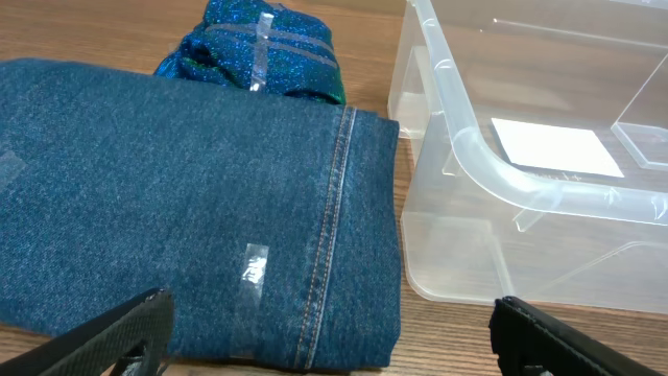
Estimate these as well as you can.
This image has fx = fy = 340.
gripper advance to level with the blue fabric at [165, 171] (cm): 11
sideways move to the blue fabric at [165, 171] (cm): left 10
